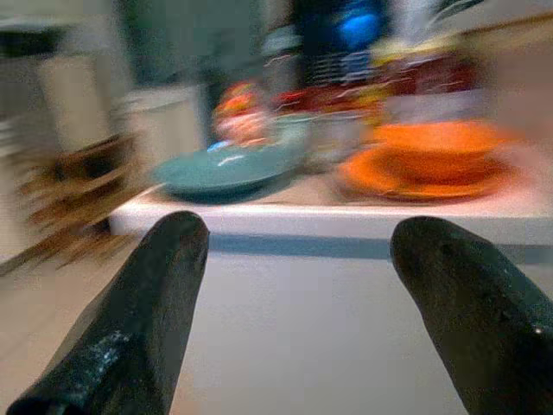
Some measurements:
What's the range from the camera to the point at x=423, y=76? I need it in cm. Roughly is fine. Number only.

63

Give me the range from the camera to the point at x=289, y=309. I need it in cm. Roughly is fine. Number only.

49

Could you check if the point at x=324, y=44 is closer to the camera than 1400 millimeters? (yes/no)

Yes

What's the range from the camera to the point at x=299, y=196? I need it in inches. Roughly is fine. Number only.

18

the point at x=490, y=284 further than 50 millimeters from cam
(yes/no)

Yes

